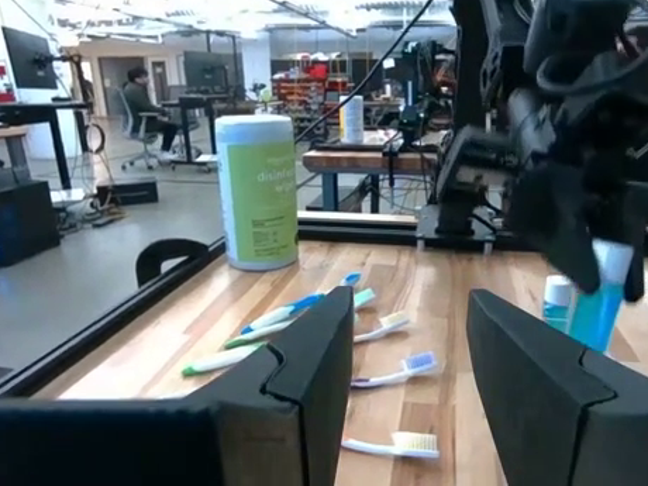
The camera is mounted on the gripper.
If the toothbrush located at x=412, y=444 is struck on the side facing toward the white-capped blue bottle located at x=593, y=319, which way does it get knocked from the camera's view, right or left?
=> left
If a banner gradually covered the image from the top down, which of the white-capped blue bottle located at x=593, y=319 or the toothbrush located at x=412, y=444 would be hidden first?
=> the white-capped blue bottle
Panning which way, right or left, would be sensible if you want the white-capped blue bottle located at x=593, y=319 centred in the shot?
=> right
